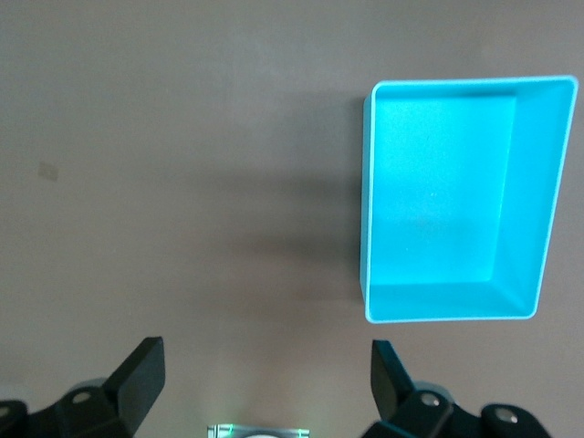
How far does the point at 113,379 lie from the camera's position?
0.12 metres

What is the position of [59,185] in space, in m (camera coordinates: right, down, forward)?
(-0.366, -0.054, 0.546)

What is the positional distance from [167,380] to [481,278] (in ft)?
1.91

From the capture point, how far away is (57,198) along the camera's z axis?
1.812 feet

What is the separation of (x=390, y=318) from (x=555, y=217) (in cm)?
32.3

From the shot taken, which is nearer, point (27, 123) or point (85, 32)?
point (85, 32)

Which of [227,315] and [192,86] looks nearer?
[192,86]

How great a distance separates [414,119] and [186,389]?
0.61 metres

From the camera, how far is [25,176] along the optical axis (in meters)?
0.54

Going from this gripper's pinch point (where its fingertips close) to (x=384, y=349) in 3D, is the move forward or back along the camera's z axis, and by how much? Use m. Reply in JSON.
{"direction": "back", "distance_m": 0.027}

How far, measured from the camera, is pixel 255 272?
0.58 m

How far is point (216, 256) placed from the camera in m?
0.58

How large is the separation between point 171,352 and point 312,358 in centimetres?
25.3

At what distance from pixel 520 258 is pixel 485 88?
24.4cm

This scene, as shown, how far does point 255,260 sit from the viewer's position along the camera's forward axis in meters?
0.58

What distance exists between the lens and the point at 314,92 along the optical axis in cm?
50.9

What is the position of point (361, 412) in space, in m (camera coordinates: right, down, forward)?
(0.127, 0.363, 0.661)

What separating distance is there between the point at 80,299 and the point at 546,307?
797 mm

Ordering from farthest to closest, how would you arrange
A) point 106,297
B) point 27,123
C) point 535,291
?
point 106,297, point 27,123, point 535,291

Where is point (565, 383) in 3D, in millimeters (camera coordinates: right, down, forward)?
(495, 299, 640)

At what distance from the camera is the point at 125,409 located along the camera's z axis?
0.12 meters

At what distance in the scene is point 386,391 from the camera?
0.12 metres

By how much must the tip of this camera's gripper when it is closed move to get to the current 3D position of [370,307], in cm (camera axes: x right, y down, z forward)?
(12.2, 6.9, 35.6)

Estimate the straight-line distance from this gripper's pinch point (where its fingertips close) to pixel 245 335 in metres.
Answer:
0.48

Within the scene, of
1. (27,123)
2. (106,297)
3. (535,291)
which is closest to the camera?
(535,291)

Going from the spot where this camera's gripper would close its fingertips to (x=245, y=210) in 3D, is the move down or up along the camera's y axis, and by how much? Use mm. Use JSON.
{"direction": "up", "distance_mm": 76}

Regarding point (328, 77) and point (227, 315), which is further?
point (227, 315)
